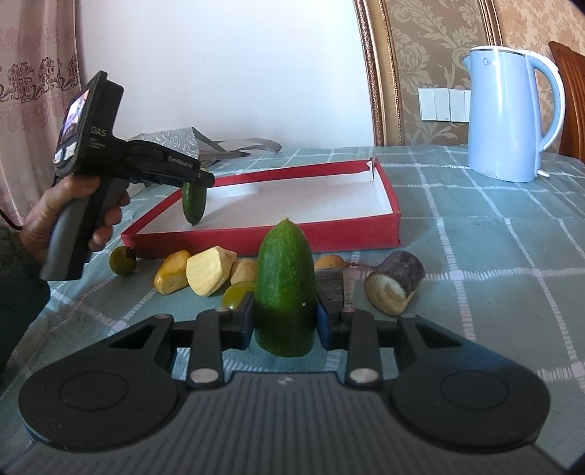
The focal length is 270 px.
Operator: Q: distance between the surface at (453,121) and the surface at (240,88)? Reply in plain English.
Robot: My estimate is 65.6cm.
Operator: Would you say the surface at (298,83) lies more than 100cm from where the camera is?
Robot: No.
Operator: Looking at this photo, is the surface at (240,88) or the surface at (67,159) farther from where the picture was taken? Reply in plain English.
Robot: the surface at (240,88)
Operator: The surface at (253,232): more than 40cm from the lens or not?
Robot: No.
Operator: I'd like to know which is nearer the camera: the surface at (453,121) or the surface at (216,185). Reply in plain English.
Robot: The closer one is the surface at (216,185).
Operator: Estimate the distance that separates the surface at (216,185) and the surface at (298,83). Reply in plain English.
Robot: Straight line: 50.4cm.
Operator: distance from camera to the surface at (364,182)? Reply in plain English.
Robot: That's 39.2cm.
